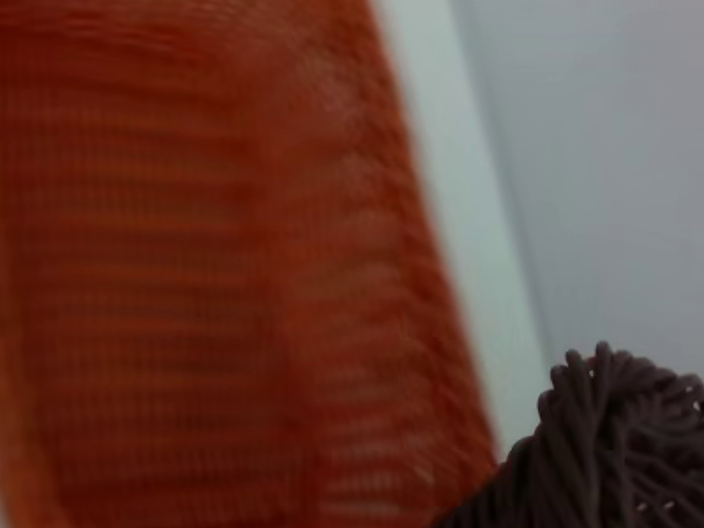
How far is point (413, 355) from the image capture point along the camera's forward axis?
456 millimetres

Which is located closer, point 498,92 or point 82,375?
point 82,375

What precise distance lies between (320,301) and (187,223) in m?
0.068

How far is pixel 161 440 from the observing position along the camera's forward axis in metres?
0.419

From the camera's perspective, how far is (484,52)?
63.8 centimetres

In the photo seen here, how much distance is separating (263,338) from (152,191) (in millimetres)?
80

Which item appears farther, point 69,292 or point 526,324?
point 526,324

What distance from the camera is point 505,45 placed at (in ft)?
2.061

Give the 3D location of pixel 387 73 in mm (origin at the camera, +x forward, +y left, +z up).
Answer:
(483, -16, 85)

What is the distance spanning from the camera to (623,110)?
0.572 m

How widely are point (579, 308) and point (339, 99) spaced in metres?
0.203

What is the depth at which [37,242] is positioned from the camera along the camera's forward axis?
0.417 meters

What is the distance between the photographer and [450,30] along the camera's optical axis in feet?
2.103

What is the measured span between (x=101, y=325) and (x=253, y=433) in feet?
0.262

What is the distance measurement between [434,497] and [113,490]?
0.129 m

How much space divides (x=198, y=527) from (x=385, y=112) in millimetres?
196

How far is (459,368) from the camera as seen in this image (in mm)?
449

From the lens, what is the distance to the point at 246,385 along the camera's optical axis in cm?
45.5

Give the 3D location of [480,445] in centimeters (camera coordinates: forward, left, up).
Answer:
(43.7, -5.3, -7.4)

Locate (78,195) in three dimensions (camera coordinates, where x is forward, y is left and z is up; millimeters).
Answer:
(436, 112, 28)
